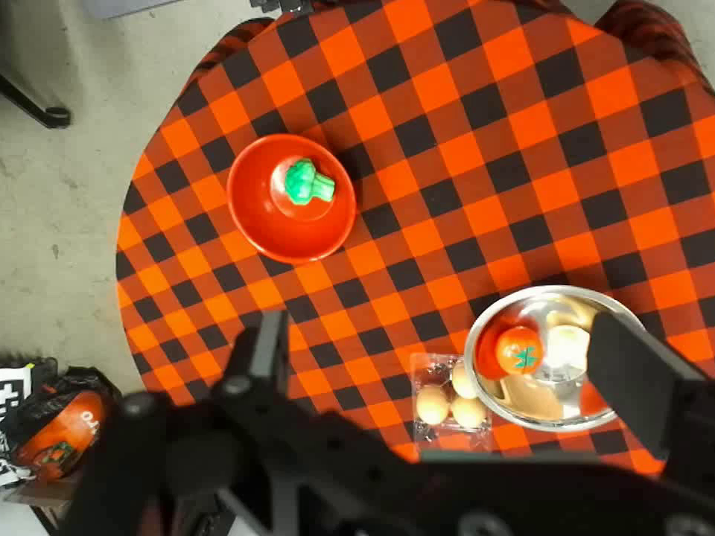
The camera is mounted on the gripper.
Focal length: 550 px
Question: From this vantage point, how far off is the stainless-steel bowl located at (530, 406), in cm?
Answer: 69.4

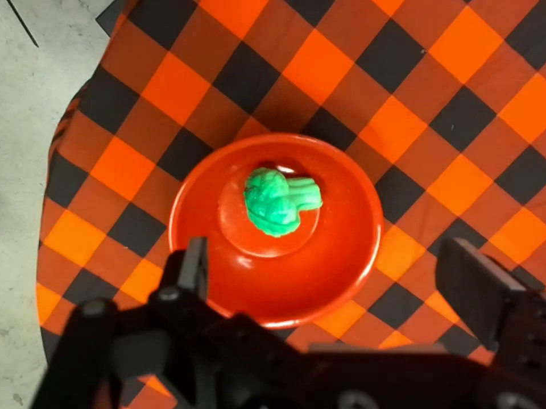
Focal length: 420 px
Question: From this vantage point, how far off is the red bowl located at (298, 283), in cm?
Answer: 36.6

